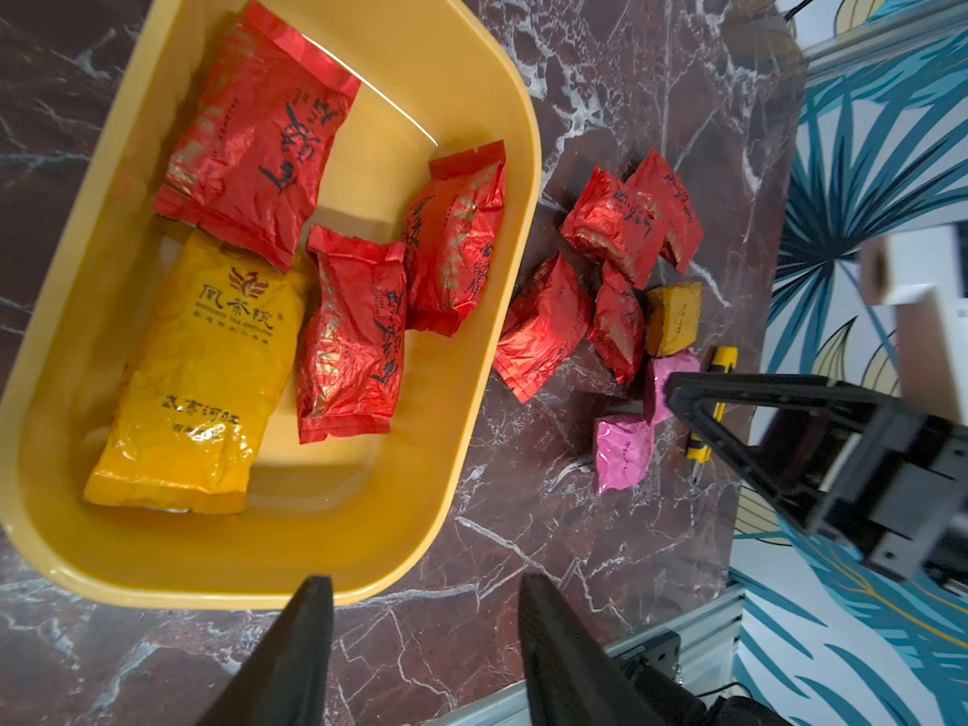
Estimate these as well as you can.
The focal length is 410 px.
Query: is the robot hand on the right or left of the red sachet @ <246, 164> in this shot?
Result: Right
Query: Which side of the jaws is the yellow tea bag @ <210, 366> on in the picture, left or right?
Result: Left
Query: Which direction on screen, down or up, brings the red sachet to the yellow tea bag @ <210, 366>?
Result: Down
